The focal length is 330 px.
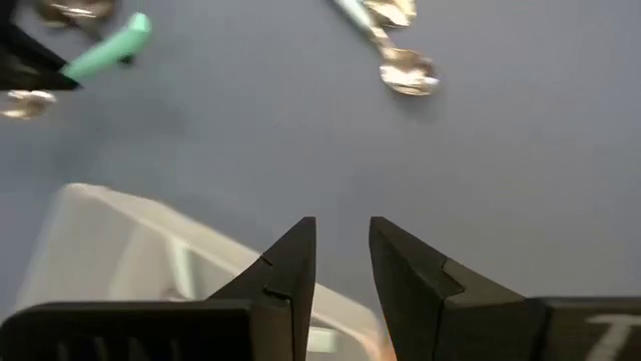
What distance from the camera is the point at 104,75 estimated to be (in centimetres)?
34.0

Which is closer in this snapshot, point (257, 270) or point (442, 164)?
point (257, 270)

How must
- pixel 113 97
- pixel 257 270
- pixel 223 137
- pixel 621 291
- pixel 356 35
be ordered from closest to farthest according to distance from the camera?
1. pixel 257 270
2. pixel 621 291
3. pixel 356 35
4. pixel 223 137
5. pixel 113 97

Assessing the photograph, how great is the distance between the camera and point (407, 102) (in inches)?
9.05

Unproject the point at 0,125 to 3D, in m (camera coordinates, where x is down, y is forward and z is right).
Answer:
(-0.066, 0.392, -0.391)

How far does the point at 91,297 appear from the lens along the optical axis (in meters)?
0.286

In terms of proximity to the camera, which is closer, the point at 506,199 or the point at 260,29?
the point at 506,199

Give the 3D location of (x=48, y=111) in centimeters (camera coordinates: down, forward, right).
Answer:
(-7.8, 36.5, -31.0)

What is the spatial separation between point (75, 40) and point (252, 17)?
233 millimetres

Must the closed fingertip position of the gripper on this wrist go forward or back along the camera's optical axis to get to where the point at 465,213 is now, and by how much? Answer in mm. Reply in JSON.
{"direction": "forward", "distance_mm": 99}

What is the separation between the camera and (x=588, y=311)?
0.115 feet

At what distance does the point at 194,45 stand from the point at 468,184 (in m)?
0.267

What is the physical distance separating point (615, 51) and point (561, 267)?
0.132 metres

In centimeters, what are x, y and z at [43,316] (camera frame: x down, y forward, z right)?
(1.4, 3.3, -2.8)

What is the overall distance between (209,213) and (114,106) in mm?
166

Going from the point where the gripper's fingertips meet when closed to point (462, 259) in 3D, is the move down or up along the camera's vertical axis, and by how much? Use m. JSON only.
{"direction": "down", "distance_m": 0.031}

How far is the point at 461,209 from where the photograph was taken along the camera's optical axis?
0.209 metres

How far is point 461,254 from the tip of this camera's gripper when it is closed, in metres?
0.128

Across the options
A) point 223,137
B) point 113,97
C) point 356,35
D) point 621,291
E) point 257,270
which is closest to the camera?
point 257,270

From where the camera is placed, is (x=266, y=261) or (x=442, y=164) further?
(x=442, y=164)

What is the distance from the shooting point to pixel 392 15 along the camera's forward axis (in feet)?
0.788

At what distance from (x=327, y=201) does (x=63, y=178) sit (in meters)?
0.297

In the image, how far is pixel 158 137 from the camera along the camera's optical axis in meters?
0.303

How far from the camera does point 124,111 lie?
1.062 ft

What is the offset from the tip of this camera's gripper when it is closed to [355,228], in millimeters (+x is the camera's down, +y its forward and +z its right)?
(15, 121, 14)

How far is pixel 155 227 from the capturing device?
0.281 meters

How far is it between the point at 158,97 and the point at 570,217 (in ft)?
1.119
